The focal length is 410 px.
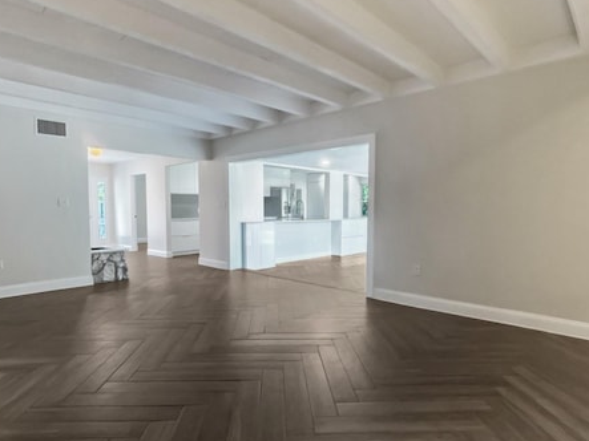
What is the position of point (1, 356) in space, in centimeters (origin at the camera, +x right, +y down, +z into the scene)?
(-226, 105, 298)

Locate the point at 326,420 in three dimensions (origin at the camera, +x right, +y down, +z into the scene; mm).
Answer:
(171, 1084, 2131)

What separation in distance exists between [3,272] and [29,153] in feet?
5.27

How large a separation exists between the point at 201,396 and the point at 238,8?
2677 mm

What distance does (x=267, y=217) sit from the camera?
31.7 ft

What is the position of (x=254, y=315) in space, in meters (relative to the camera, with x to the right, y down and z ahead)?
(-0.43, 1.02, 4.28)

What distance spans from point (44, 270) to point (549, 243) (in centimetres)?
605

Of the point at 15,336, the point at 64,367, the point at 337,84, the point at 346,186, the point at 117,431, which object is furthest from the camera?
the point at 346,186

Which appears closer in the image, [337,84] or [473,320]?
[473,320]

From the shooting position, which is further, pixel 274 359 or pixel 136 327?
pixel 136 327

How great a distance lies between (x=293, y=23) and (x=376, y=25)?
25.9 inches

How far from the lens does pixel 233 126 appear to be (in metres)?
6.69

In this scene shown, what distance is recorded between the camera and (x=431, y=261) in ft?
15.3

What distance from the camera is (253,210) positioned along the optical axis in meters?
7.83

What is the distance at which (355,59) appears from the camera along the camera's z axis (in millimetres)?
4232

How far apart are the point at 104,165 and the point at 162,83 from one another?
7739mm

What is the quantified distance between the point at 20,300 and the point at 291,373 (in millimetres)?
3991

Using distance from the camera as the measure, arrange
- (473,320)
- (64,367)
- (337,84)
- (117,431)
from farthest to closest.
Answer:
(337,84), (473,320), (64,367), (117,431)

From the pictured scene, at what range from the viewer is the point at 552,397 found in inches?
96.2

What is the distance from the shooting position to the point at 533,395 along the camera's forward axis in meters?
2.48

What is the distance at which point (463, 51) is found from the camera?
409cm

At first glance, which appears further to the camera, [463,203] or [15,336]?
[463,203]

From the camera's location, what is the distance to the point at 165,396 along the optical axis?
7.76 feet
